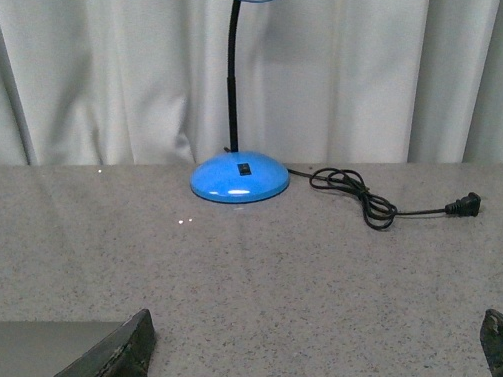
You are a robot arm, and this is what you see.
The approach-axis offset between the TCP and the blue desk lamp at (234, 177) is 0.421 m.
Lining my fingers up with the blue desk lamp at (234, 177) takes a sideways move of 0.066 m to the left.
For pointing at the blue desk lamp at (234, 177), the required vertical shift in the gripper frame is down.
